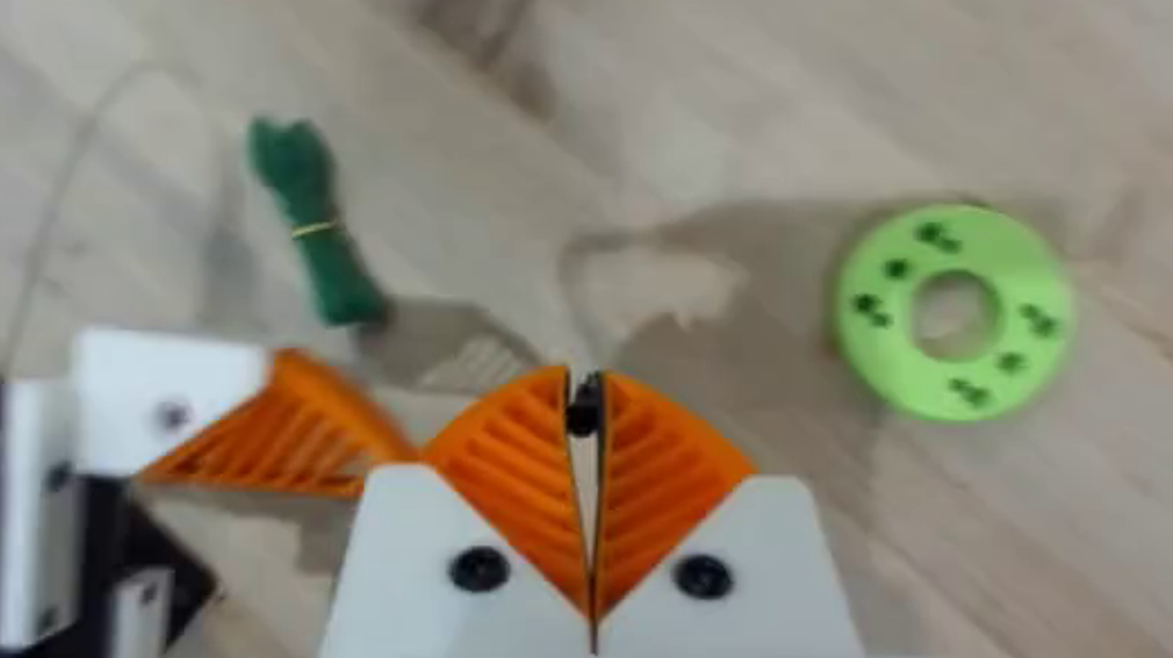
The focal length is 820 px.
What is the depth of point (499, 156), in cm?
37.6
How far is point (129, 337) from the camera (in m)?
0.22
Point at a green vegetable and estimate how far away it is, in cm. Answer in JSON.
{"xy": [315, 218], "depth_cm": 37.4}
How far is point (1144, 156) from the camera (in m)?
0.33
